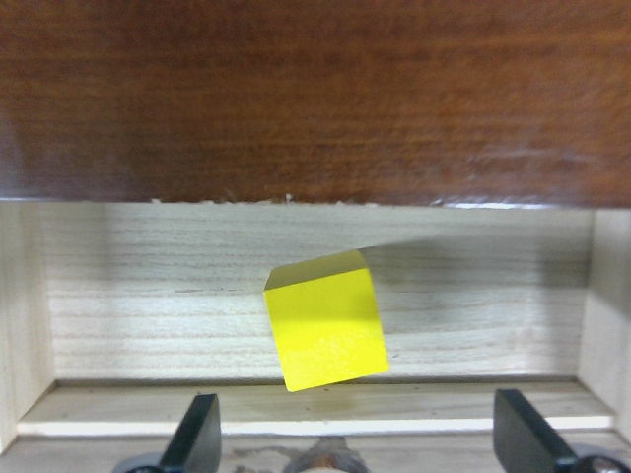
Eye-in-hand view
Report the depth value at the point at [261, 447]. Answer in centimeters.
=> 22.8 cm.
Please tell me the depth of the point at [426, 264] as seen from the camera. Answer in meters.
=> 0.259 m.
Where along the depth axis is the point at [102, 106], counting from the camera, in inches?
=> 6.2 in.
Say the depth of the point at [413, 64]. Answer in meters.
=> 0.159 m.
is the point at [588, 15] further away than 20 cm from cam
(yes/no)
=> No.
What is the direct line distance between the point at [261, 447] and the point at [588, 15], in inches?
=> 9.1 in.
